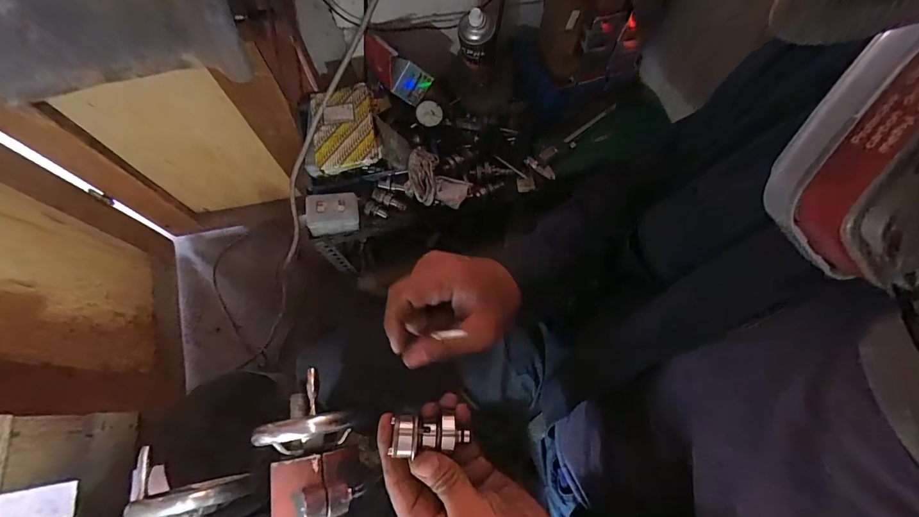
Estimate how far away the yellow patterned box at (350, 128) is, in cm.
69.3
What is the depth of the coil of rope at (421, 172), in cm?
70.5
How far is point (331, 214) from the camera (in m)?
0.677
